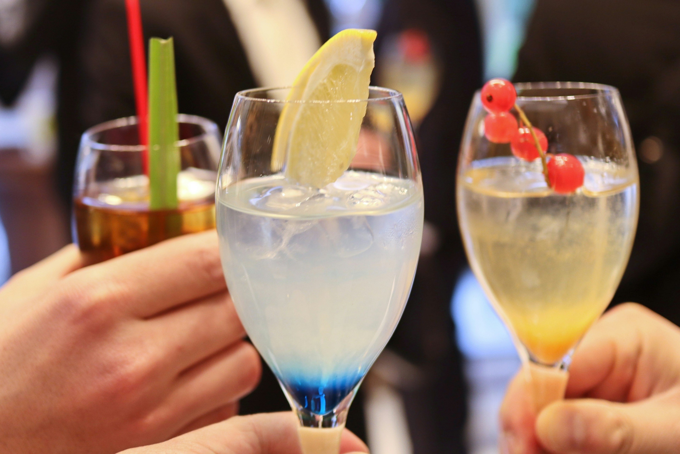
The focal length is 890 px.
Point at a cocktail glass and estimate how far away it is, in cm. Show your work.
Location: (549, 227)
Opposite edges: (536, 409), (560, 82)
Span in the image = √((560 - 536)² + (409 - 82)²) = 328 px
Physical span ≈ 13.3 cm
Distance from the camera = focal length · physical span / span in the image = 890 · 13.3 / 328 = 36.1 cm
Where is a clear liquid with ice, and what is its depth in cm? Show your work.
Location: (321, 275)
Opposite edges: (313, 412), (329, 185)
Span in the image = √((329 - 313)² + (412 - 185)²) = 228 px
Physical span ≈ 7.3 cm
Distance from the camera = focal length · physical span / span in the image = 890 · 7.3 / 228 = 28.5 cm
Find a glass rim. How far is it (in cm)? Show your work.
Location: (371, 88)
Opposite edges: (235, 97), (402, 96)
Span in the image = √((402 - 235)² + (97 - 96)²) = 167 px
Physical span ≈ 5.6 cm
Distance from the camera = focal length · physical span / span in the image = 890 · 5.6 / 167 = 29.8 cm
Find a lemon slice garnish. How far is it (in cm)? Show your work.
Location: (322, 121)
Opposite edges: (297, 182), (357, 30)
Span in the image = √((357 - 297)² + (182 - 30)²) = 163 px
Physical span ≈ 5.2 cm
Distance from the camera = focal length · physical span / span in the image = 890 · 5.2 / 163 = 28.4 cm
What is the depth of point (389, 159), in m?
0.295
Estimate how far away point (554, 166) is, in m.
0.343
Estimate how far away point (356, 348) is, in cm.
29.3
